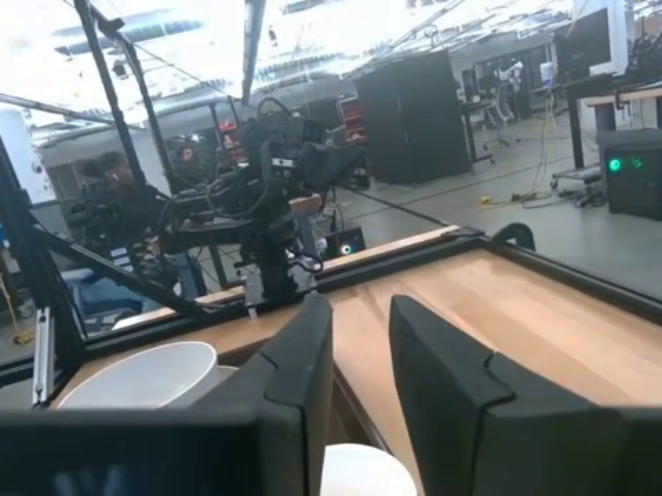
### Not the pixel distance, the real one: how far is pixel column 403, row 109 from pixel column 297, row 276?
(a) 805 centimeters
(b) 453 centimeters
b

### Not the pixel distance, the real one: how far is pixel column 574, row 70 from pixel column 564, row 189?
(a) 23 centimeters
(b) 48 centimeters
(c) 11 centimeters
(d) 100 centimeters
d

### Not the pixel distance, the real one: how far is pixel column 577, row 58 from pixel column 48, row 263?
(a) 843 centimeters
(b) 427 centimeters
b

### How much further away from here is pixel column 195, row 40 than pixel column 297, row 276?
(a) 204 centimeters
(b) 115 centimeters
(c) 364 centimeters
c

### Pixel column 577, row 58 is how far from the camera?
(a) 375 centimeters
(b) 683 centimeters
a

